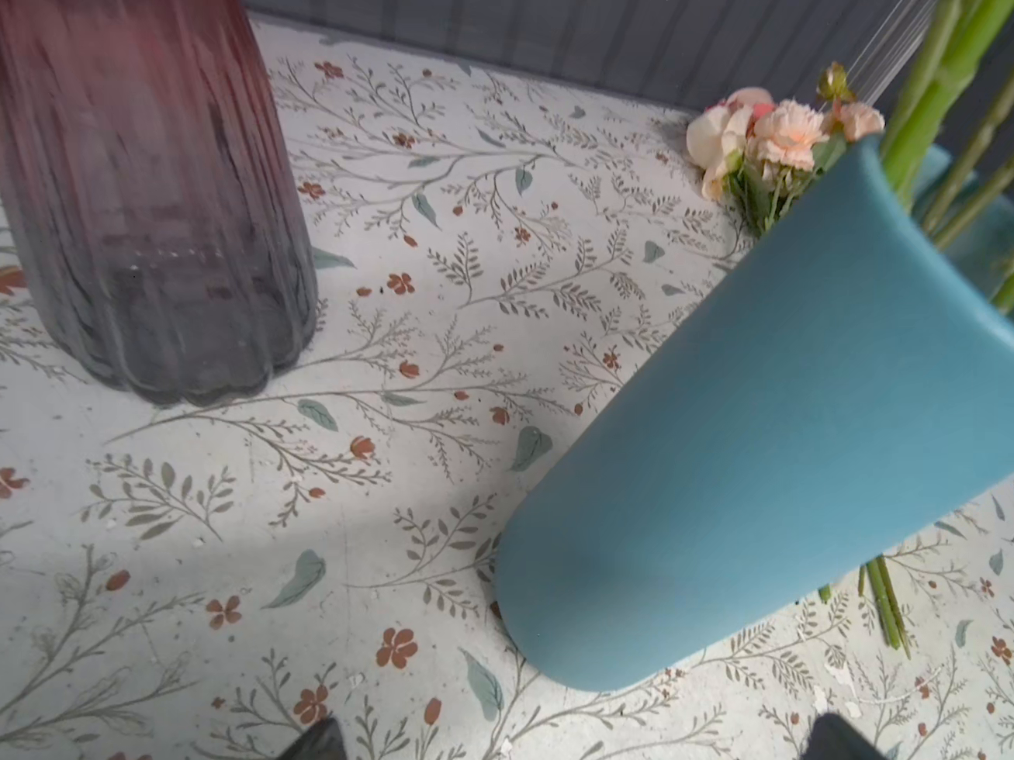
**Say whether the blue vase appears up or down from the cream rose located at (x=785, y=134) in the image.**
down

**The blue vase is the target. Does the cream rose need to go farther from the camera or closer to it to reach it? Answer with one word.**
closer

**Does the cream rose measure under 2.4 cm across?**
no

**In this wrist photo, which way must the blue vase be shifted sideways to sit at the horizontal centre?**
left

